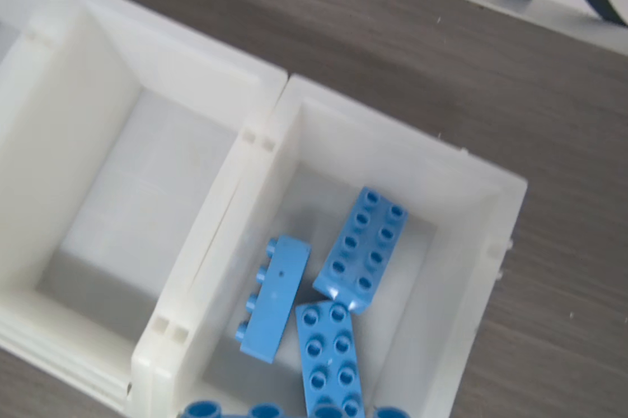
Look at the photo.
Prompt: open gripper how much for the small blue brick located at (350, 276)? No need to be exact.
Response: Probably around 3 cm.

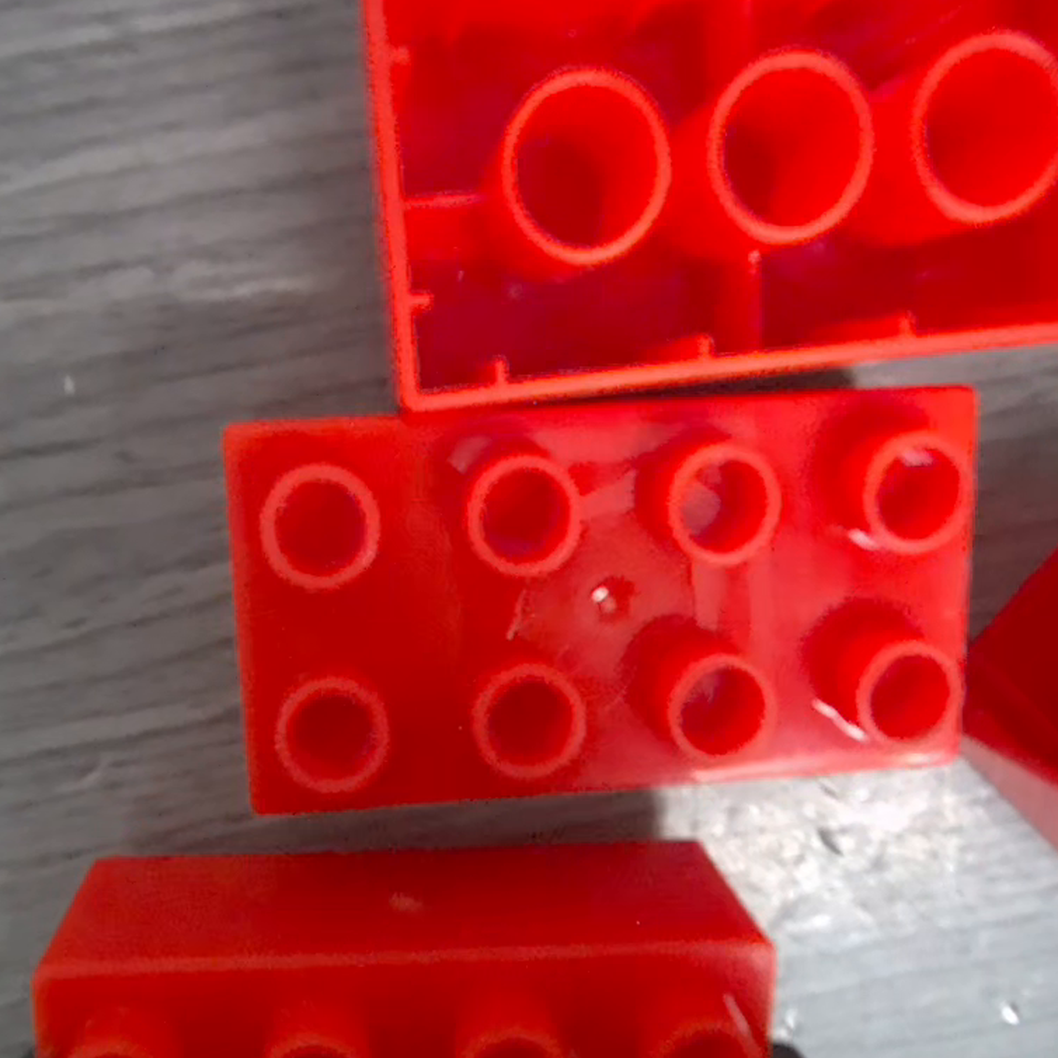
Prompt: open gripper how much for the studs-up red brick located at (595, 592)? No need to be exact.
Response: Probably around 3 cm.

